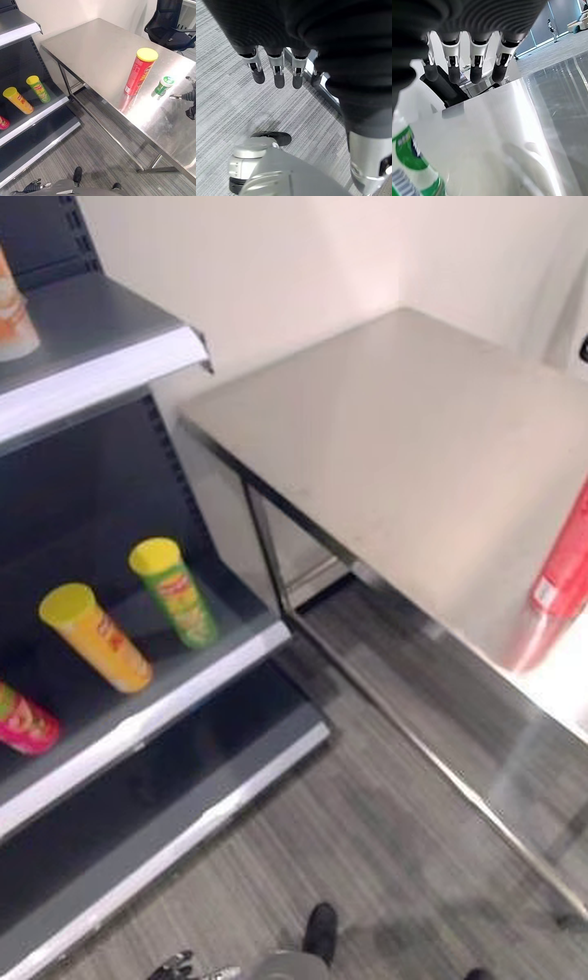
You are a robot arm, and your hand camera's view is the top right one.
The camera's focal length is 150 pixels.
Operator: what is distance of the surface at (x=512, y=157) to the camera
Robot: 24.3 cm
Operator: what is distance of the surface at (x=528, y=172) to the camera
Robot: 21.4 cm
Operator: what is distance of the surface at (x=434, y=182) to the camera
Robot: 12.8 cm
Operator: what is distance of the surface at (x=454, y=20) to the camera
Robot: 6.5 cm
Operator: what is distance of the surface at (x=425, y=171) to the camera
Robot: 12.4 cm
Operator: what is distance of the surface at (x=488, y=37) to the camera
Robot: 13.8 cm
